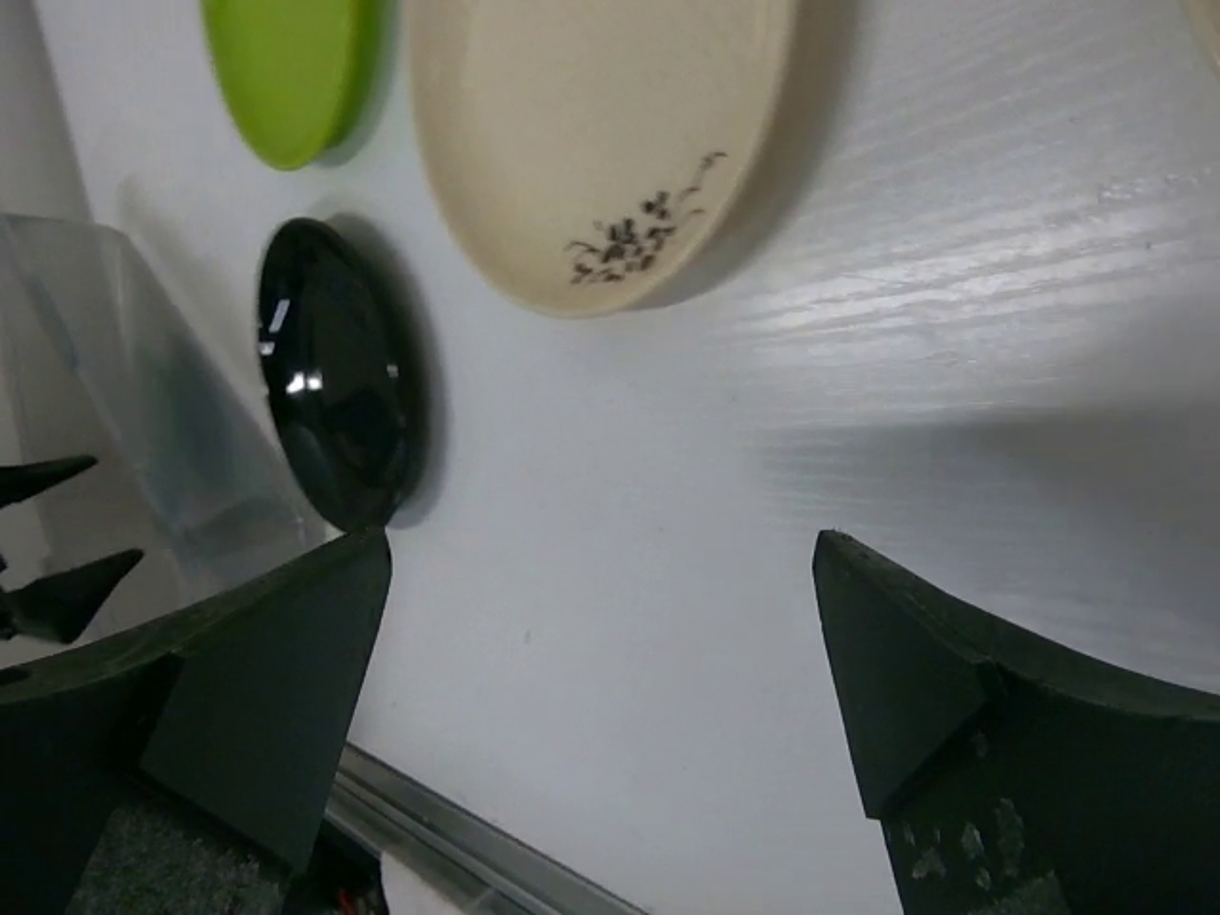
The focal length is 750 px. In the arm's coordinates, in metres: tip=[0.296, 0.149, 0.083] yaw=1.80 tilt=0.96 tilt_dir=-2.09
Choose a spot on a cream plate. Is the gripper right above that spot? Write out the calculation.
Cream plate: at (595, 132)
Where the gripper would land: (796, 476)
Gap right in the image: about -0.073 m
Gap up in the image: about 0.089 m
Image right, in the arm's axes = (cos(yaw), sin(yaw)) = (cos(1.80), sin(1.80)) = (-0.227, 0.974)
Image up, in the arm's axes = (-sin(yaw), cos(yaw)) = (-0.974, -0.227)
Move = gap right * image right + gap up * image up = -0.073 * (-0.227, 0.974) + 0.089 * (-0.974, -0.227) = (-0.070, -0.091) m
Target = tip + move = (0.296, 0.149) + (-0.070, -0.091) = (0.226, 0.058) m
Distance to move = sqrt((-0.070)^2 + (-0.091)^2) = 0.115 m
Lined up (within 0.02 m)? 0.115 >= 0.02, so no
